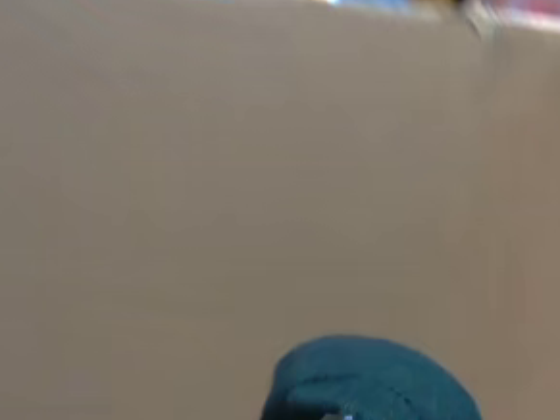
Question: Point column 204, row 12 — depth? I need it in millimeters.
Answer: About 404 millimeters

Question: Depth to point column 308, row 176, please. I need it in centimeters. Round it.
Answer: About 45 centimeters

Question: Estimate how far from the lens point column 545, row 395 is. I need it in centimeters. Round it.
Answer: About 59 centimeters

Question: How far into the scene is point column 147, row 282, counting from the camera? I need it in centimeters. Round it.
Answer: About 46 centimeters

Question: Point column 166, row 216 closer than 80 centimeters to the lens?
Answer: Yes

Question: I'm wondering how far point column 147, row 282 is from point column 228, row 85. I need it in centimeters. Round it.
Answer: About 15 centimeters

